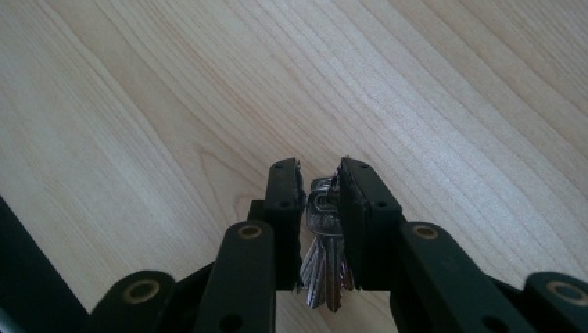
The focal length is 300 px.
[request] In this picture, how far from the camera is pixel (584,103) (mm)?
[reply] 124
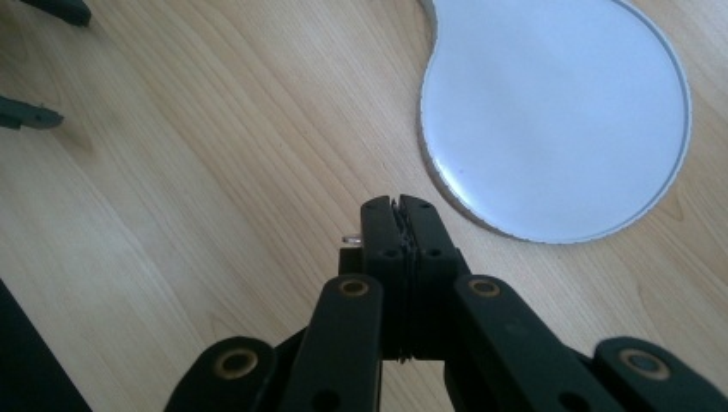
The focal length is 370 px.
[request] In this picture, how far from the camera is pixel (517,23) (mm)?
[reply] 240
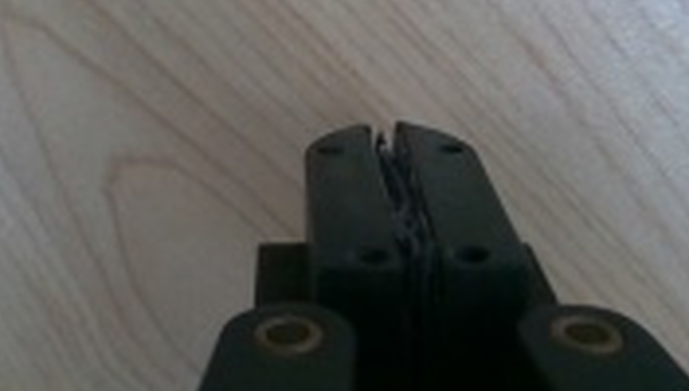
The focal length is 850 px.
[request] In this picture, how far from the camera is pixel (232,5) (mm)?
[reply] 121
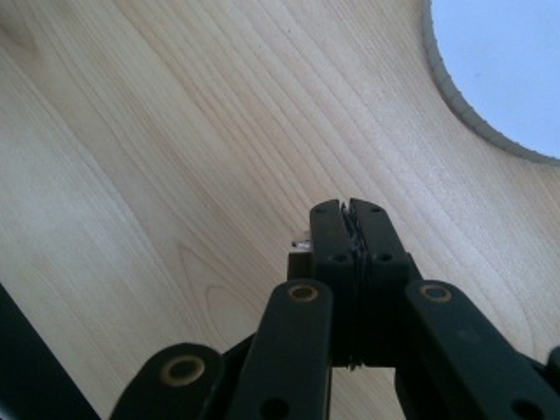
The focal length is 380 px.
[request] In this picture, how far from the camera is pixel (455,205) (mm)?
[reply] 204
